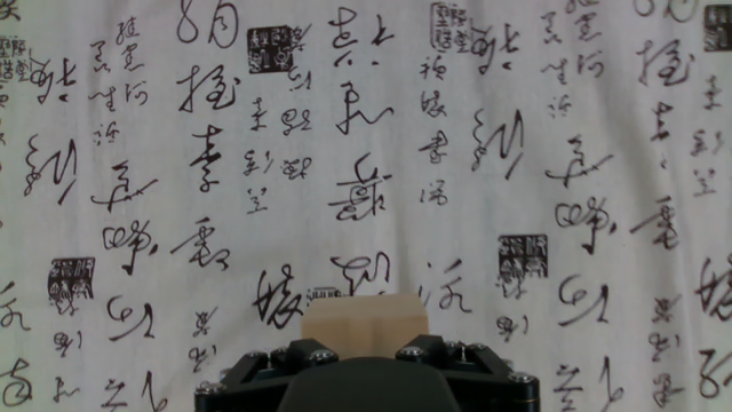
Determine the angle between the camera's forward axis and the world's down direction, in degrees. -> 3°
